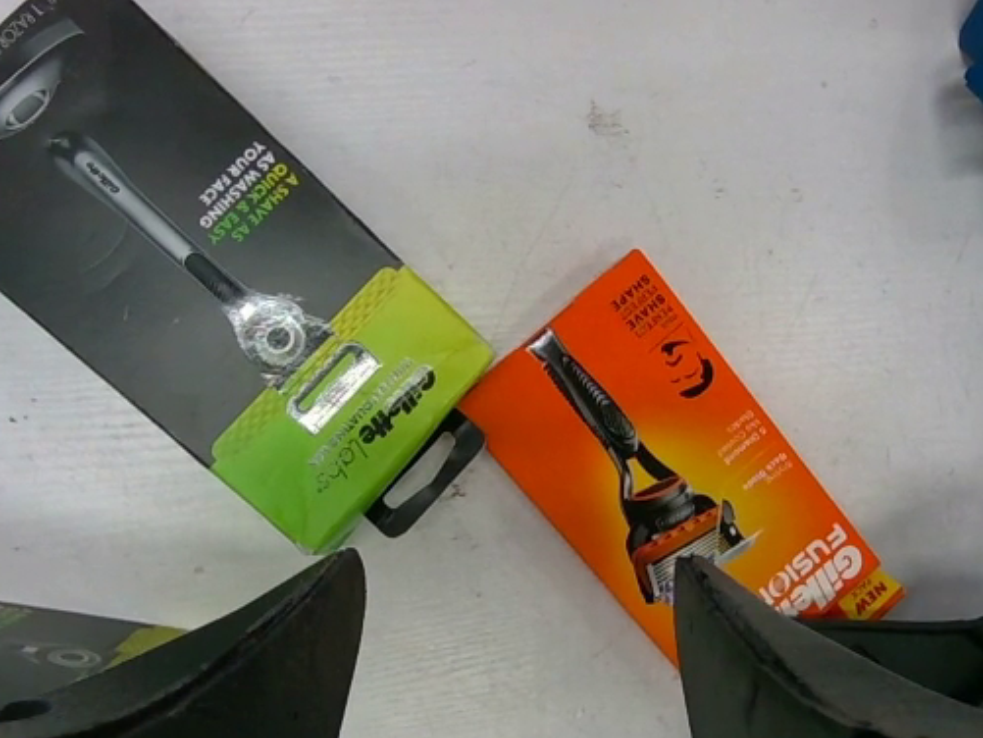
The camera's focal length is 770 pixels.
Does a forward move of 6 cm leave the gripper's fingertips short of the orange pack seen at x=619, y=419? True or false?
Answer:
True.
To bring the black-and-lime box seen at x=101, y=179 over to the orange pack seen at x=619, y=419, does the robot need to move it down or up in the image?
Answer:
Down.
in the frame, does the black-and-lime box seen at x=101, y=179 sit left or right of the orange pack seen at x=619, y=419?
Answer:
Left.
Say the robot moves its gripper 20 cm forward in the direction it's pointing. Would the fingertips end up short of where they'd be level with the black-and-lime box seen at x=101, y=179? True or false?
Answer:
False.
